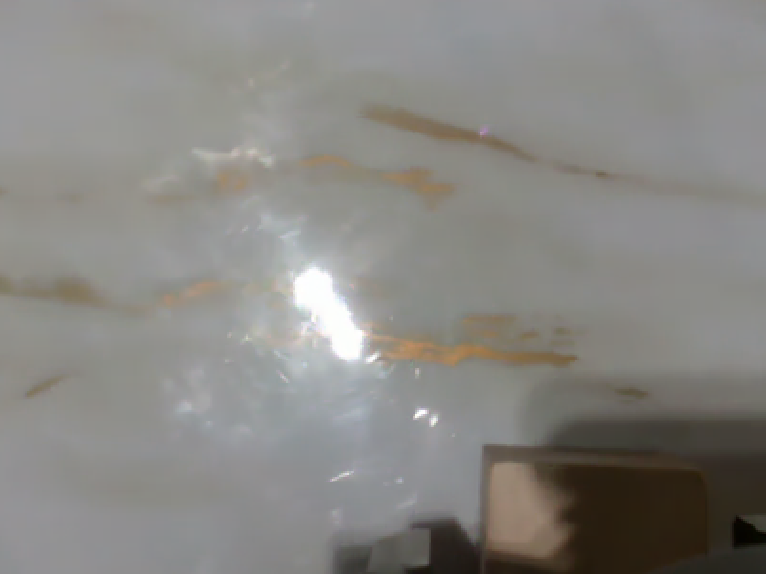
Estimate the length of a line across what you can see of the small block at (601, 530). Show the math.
Actual size ≈ 4.8 cm
Edge pixels: (481, 526), (710, 535)
Size in pixels = √((710 - 481)² + (535 - 526)²) = 229 px
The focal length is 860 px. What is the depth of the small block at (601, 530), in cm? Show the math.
Depth = focal length × actual size / size in pixels = 860 × 4.8 / 229 = 18.0 cm
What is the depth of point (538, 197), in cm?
24.4
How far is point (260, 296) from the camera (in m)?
0.24
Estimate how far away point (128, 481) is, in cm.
24.0
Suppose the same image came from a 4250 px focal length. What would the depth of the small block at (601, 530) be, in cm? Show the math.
Depth = focal length × actual size / size in pixels = 4250 × 4.8 / 229 = 89.1 cm
